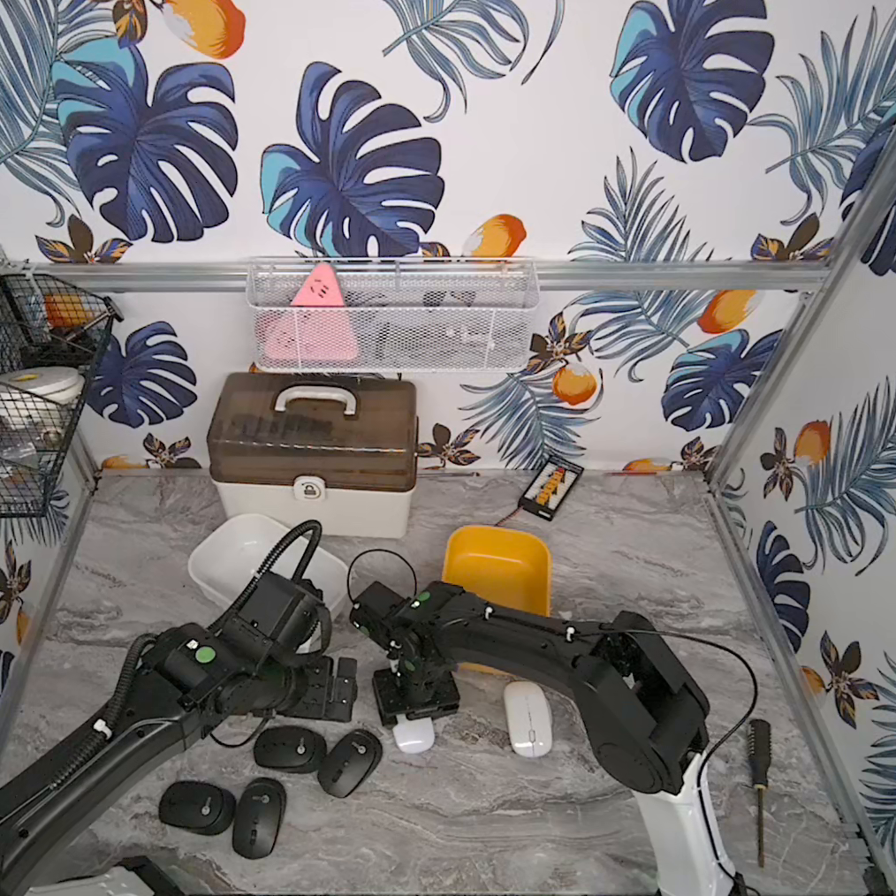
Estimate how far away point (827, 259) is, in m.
0.935
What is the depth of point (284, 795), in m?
0.853
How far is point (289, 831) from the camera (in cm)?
84.0
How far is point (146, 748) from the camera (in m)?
0.484
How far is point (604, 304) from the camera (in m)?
0.995
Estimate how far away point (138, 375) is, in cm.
110.5
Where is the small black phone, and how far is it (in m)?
(552, 485), 1.199 m
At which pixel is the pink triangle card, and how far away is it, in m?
(315, 329), 0.885 m
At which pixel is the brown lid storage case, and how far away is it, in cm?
(315, 452), 98.4 cm
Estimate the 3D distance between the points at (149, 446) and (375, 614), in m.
0.679
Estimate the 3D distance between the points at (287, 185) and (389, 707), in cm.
69.1
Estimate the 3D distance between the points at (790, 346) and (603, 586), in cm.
46.7
